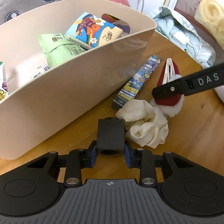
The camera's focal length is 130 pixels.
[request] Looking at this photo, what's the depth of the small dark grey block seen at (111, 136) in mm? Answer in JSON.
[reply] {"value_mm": 132}
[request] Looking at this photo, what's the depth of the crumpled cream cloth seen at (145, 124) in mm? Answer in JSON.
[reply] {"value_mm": 159}
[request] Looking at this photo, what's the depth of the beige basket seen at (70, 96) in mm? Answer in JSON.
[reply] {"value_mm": 129}
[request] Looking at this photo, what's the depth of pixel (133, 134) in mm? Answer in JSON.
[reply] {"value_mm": 159}
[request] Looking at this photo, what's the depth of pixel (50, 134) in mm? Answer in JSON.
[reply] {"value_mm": 165}
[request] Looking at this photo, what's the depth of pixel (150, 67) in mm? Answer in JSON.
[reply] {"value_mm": 234}
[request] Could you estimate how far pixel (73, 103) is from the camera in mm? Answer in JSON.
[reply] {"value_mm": 147}
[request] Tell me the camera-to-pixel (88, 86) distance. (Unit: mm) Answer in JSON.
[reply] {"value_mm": 140}
